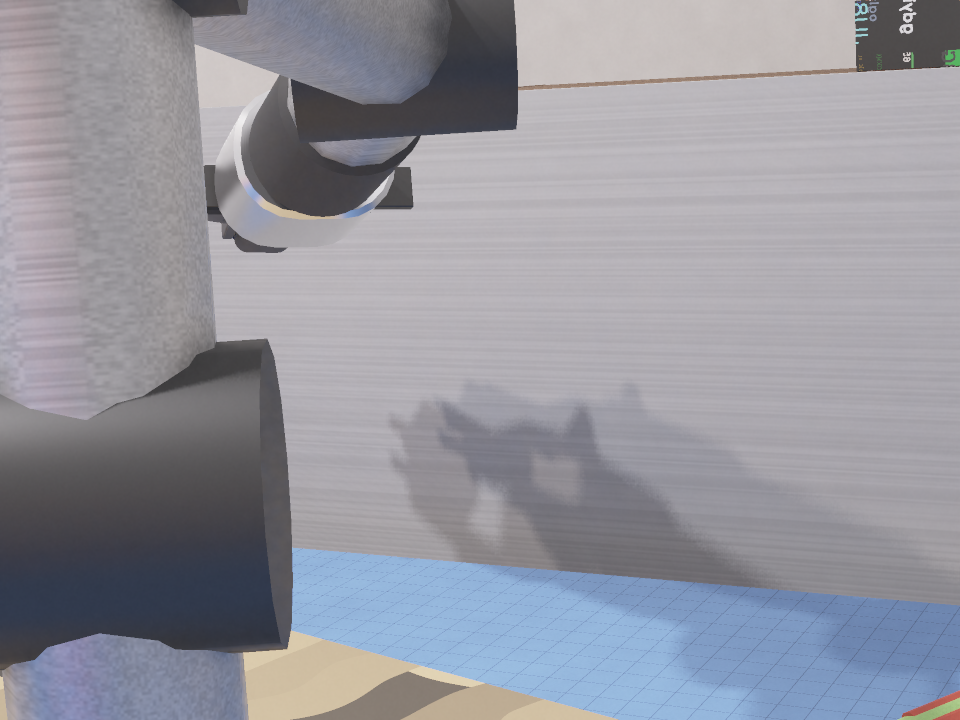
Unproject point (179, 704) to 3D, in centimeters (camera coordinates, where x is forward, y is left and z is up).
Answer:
(36.9, 6.5, -7.4)

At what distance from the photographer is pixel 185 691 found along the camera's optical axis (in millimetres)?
370

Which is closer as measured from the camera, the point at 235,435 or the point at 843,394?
the point at 235,435

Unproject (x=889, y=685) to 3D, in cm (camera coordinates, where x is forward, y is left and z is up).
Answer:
(68.9, -16.5, -13.1)

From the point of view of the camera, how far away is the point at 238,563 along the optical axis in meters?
0.352

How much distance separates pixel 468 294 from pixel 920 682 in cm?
34.5

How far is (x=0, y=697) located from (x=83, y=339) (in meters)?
0.423

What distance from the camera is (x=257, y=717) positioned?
0.690 m

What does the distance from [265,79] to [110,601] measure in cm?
256.2

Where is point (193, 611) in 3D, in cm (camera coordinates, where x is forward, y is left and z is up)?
(35.7, 6.0, -5.2)

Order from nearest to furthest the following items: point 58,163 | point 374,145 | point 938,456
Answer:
point 58,163 < point 374,145 < point 938,456

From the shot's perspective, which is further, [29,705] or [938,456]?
[938,456]

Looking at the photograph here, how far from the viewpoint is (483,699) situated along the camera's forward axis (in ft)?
2.279

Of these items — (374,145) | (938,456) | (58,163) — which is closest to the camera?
(58,163)

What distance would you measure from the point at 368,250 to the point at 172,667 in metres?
0.601

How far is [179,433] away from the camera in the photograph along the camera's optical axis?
0.354m

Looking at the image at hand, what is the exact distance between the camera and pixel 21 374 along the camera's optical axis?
357mm

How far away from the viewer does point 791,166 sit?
83.7 centimetres

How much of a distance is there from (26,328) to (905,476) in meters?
0.573

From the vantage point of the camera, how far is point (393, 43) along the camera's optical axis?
20.56 inches

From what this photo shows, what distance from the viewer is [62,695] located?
364 mm

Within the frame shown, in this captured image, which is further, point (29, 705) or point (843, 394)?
point (843, 394)

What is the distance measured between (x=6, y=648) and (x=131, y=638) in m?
0.026
